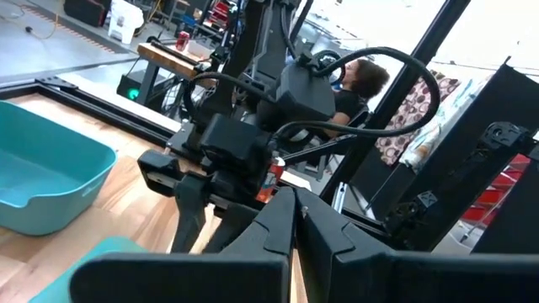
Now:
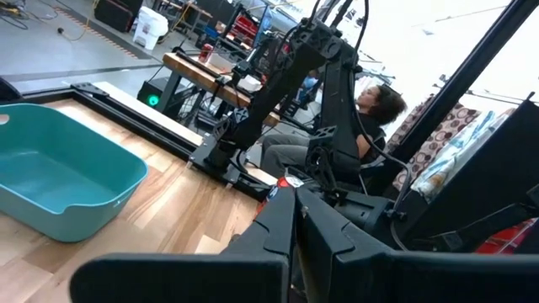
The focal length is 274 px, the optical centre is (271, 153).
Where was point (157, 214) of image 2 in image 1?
[134, 199]
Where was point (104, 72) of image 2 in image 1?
[81, 70]
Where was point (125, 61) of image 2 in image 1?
[102, 57]
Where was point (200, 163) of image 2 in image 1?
[178, 149]
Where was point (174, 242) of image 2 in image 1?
[154, 225]
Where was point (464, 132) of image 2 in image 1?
[446, 102]
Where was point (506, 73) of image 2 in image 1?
[485, 40]
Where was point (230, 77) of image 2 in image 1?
[209, 64]
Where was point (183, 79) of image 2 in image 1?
[161, 69]
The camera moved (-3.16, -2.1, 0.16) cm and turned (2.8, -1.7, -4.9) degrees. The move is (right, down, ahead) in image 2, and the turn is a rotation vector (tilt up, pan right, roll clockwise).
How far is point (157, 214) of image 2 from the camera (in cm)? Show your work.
In image 1: (134, 199)
Lens distortion: small
With the camera's turn undone = (134, 199) rotated by (-2.8, 1.7, 4.9) degrees = (139, 201)
Shift in x = 139 − 157 = -18 px
Pixels from centre = 139 − 271 = -132 px
Depth = (focal length × move right − pixels from centre × move ahead) / shift = (274 × (-3.16) − (-132) × 0.16) / (-18) = (-865.84 − (-21.12)) / (-18) = -844.72 / (-18) = 46.9 cm
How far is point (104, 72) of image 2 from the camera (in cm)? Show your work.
In image 1: (81, 70)
Lens distortion: small
With the camera's turn undone = (81, 70) rotated by (-2.8, 1.7, 4.9) degrees = (102, 71)
Shift in x = 102 − 104 = -2 px, too small to triangulate
Depth ≈ 314.5 cm
